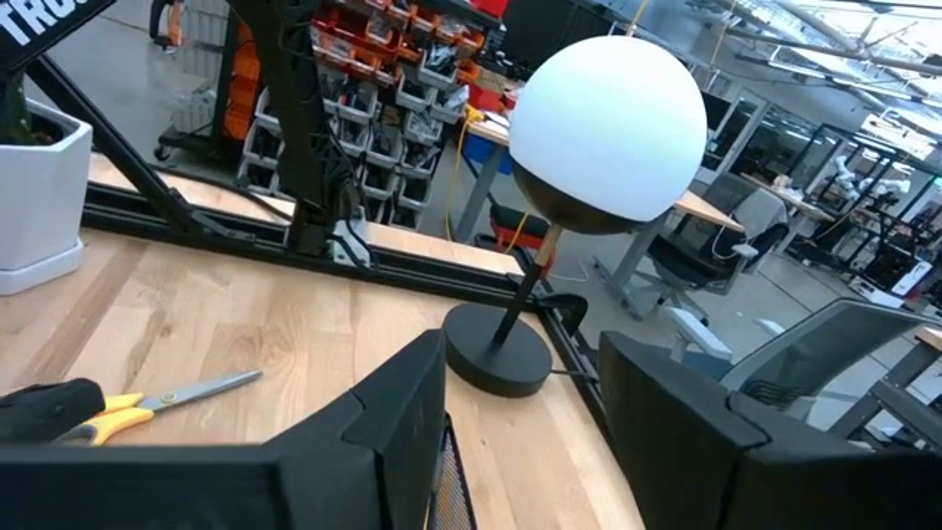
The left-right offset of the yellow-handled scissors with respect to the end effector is 28.0 centimetres to the left.
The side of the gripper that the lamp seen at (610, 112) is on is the right.
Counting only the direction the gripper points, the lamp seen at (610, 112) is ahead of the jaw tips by 35.6 centimetres.
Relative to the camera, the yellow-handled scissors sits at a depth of 36.6 centimetres.
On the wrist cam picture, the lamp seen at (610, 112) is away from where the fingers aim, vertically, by 3.7 centimetres up.
